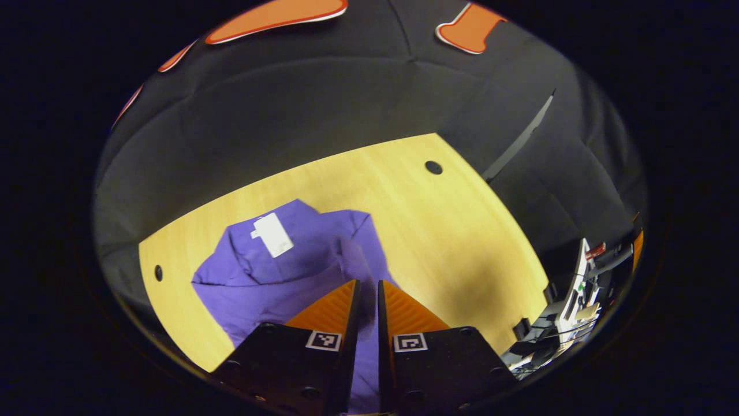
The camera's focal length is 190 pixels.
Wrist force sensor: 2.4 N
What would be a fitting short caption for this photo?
Gripper above a purple garment
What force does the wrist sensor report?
2.4 N
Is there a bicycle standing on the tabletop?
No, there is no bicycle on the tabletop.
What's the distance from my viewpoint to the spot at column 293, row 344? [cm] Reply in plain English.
Approximately 5.3 cm.
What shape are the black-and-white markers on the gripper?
Square
